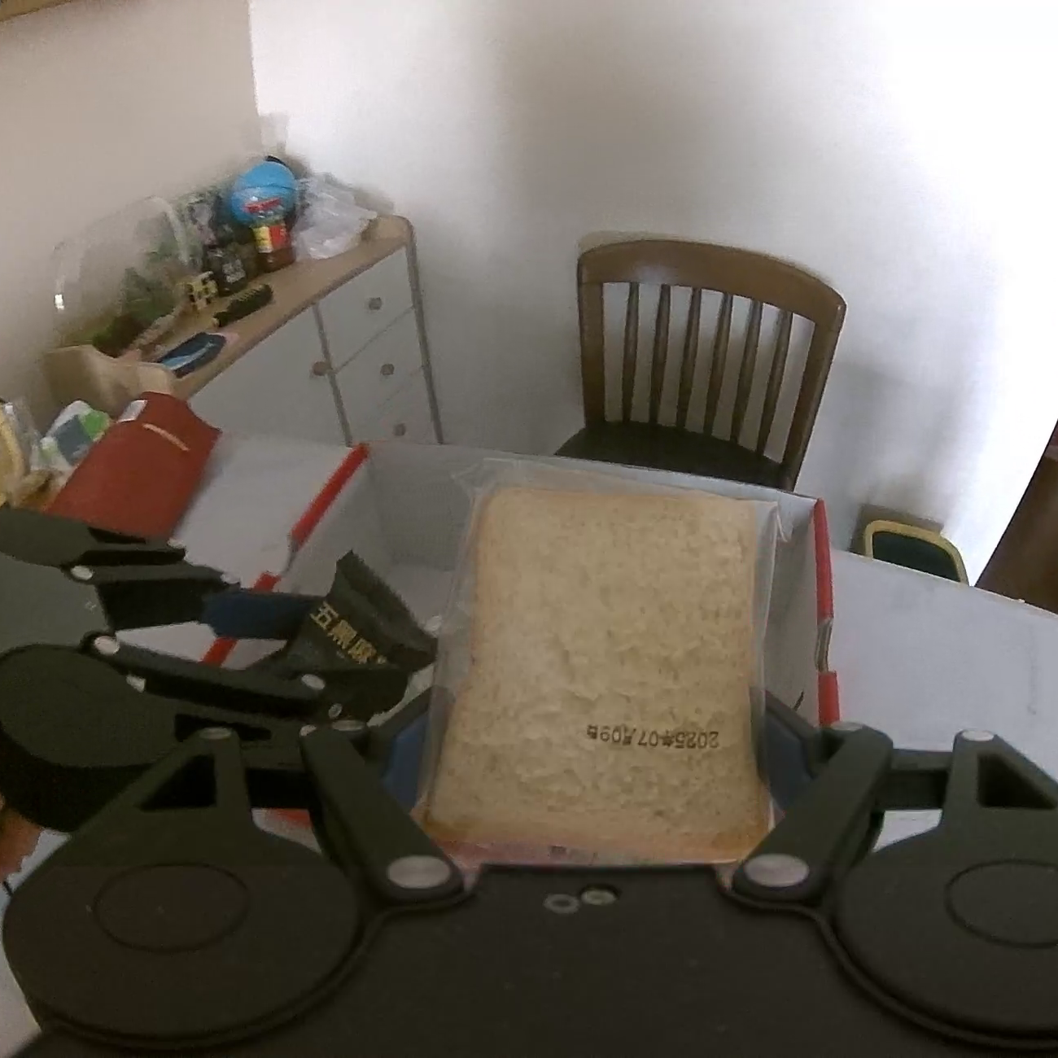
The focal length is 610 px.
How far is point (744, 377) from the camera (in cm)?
101.3
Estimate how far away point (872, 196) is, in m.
0.763
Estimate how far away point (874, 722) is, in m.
0.332
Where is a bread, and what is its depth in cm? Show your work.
Location: (601, 714)
Edges: (471, 657), (753, 683)
Size in the image = sqrt((753 - 471)**2 + (683 - 657)**2) = 283 px
Real size ~ 5.9 cm
Depth = focal length * real size / size in the image = 610 * 5.9 / 283 = 12.7 cm
